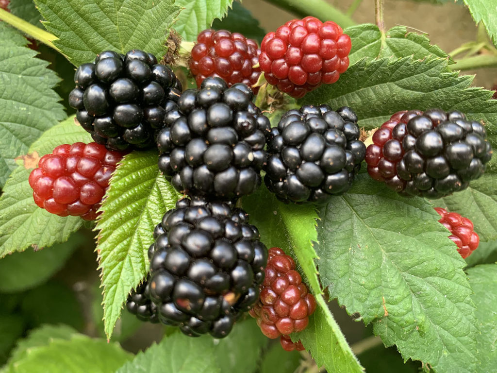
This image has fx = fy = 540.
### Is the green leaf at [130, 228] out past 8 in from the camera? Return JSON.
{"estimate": false}

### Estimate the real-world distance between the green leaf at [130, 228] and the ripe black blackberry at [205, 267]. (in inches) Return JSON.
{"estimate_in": 1.0}

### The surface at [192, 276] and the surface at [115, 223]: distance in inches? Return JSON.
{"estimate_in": 1.0}

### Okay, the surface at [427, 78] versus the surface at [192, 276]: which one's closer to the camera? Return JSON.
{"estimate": "surface at [192, 276]"}

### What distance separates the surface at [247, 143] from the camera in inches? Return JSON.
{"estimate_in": 3.8}

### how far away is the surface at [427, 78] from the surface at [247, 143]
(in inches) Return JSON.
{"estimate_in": 1.8}

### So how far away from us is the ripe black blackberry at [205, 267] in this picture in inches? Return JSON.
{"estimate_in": 3.6}

